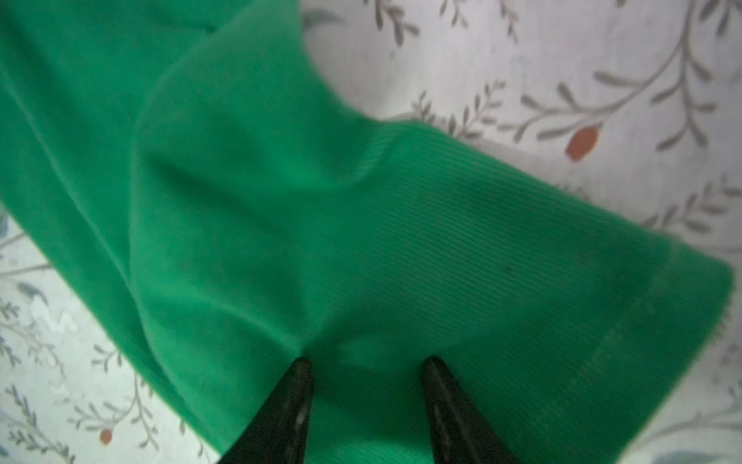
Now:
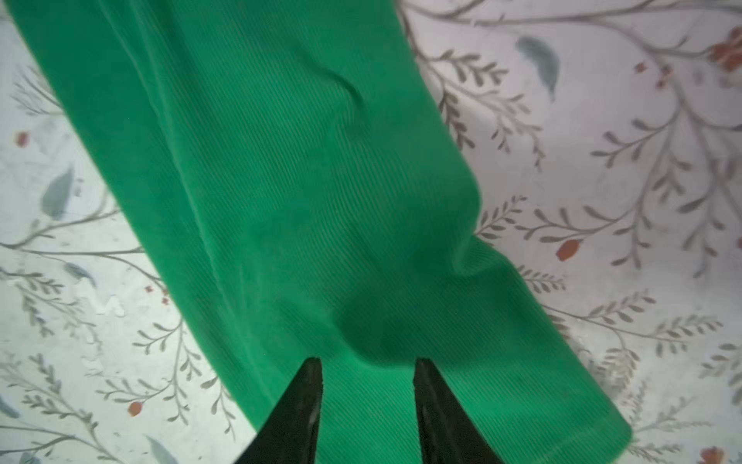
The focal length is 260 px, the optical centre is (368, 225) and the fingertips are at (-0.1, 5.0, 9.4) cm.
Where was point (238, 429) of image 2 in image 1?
[209, 452]
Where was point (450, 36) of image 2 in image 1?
out of view
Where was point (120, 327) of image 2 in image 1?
[77, 345]
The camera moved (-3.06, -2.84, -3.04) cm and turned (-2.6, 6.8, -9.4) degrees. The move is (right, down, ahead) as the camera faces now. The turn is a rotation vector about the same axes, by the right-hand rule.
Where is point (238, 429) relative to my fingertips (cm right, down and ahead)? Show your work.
Same point in image 1: (209, 452)
Lens distortion: small
Corrected for the turn = (209, 452) rotated by (2.6, -6.8, 9.4) degrees = (133, 419)
Disparity in x = 133 - 238 = -105 px
Pixels from centre = 133 - 368 = -235 px
Depth = (focal length · move right - pixels from centre · move ahead) / disparity = (260 · (-3.06) - (-235) · (-3.04)) / (-105) = (-795.6 - 714.4) / (-105) = -1510 / (-105) = 14.4 cm
Right of the camera ≈ -7.3 cm
Down from the camera ≈ 10.6 cm
Offset = (right, down, depth) - fingertips = (-7.3, 10.6, 14.4) - (-0.1, 5.0, 9.4) = (-7.2, 5.6, 5.0) cm
Would the fingertips close on that exact spot? no
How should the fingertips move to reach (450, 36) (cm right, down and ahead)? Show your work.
Same point in image 1: out of view, so can't triangulate
Depth ≈ 11.0 cm
Right of the camera ≈ 3.5 cm
Down from the camera ≈ -7.5 cm
Offset = (right, down, depth) - fingertips = (3.5, -7.5, 11.0) - (-0.1, 5.0, 9.4) = (3.6, -12.5, 1.6) cm
Would the fingertips close on that exact spot? no
